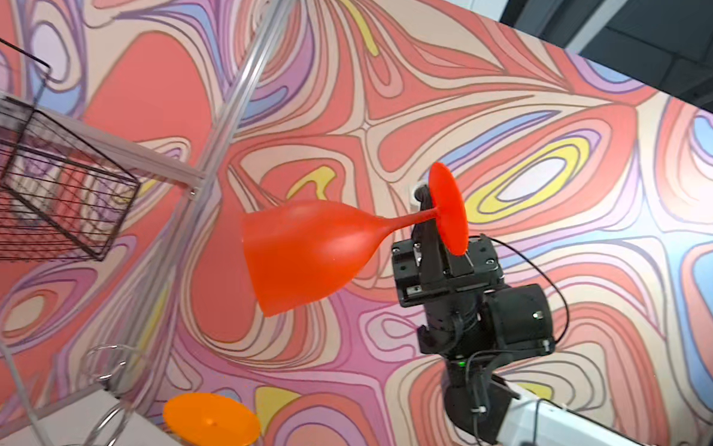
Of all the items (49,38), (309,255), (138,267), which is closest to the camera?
(309,255)

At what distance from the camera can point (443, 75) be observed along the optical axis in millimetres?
781

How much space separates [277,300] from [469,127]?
1.898 ft

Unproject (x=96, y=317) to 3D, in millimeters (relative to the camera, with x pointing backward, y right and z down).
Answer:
(-703, -492, 167)

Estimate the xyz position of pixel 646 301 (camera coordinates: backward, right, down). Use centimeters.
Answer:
(-73.0, 49.0, 12.8)

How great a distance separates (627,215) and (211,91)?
774 millimetres

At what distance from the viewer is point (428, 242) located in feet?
1.257

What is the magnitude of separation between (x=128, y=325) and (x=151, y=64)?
0.506 m

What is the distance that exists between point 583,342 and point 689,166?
1.069 feet

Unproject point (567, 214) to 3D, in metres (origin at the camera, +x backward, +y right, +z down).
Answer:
(-0.746, 0.366, -0.011)

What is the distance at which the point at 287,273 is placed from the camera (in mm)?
297

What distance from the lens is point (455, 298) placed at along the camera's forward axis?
1.355 ft

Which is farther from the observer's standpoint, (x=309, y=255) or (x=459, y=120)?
(x=459, y=120)

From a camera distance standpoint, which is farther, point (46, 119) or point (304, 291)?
point (46, 119)

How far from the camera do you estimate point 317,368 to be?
78.0 centimetres

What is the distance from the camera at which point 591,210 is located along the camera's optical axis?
74.2cm

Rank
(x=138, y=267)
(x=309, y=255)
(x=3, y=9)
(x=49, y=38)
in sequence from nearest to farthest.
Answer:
1. (x=309, y=255)
2. (x=3, y=9)
3. (x=49, y=38)
4. (x=138, y=267)

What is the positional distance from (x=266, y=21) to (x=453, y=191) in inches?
25.80

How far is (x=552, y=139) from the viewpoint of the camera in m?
0.754

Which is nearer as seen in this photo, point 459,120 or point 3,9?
point 3,9

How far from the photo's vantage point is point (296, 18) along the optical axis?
0.830 metres

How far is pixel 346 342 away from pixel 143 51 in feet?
1.891

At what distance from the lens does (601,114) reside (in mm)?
748
